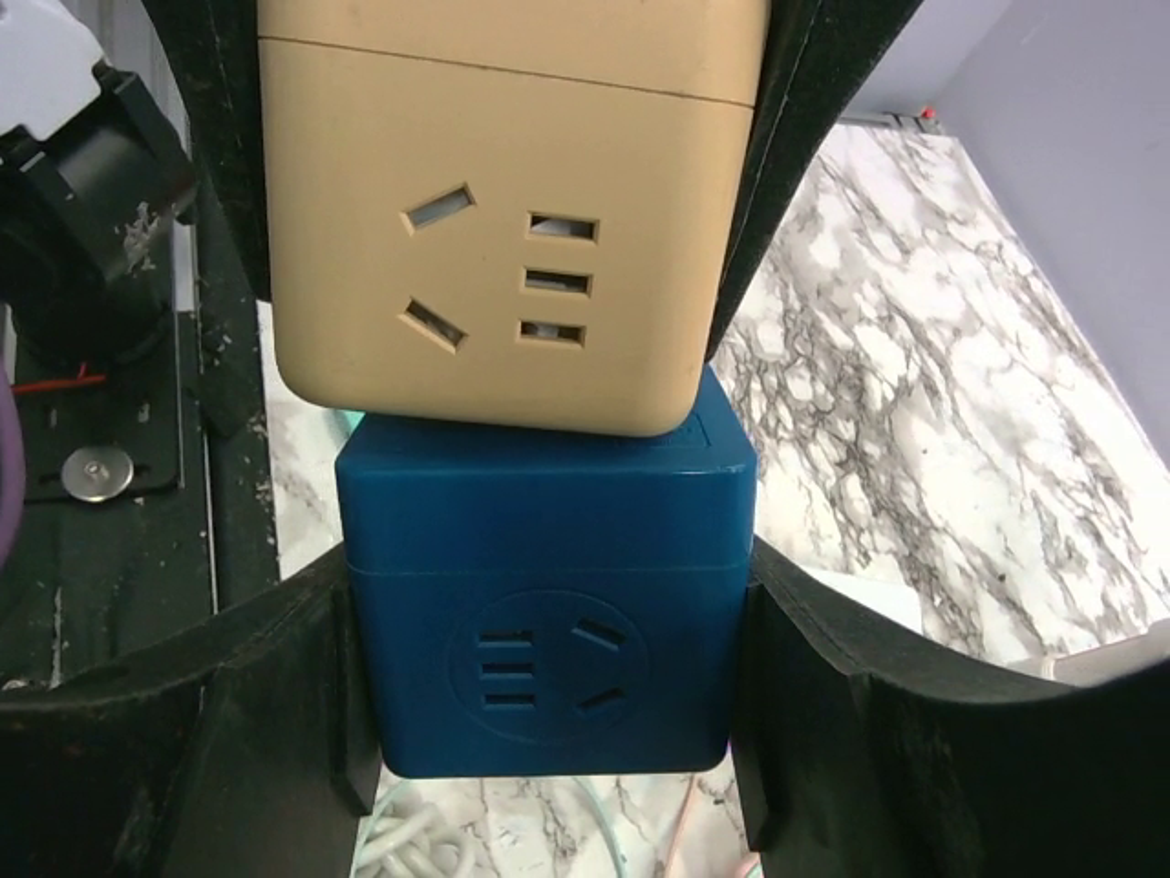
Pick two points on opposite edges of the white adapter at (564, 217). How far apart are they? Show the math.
Actual span: about 5.4 cm
Edges: (269, 217), (730, 217)
Apparent span = 730 - 269 = 461 px
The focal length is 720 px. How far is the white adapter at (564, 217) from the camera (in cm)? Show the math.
Depth = focal length * actual span / apparent span = 720 * 5.4 / 461 = 8.4 cm
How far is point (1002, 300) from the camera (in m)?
0.661
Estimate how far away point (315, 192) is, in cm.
8.0
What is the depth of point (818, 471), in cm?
49.7
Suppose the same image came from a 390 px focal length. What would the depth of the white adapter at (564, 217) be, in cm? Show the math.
Depth = focal length * actual span / apparent span = 390 * 5.4 / 461 = 4.6 cm
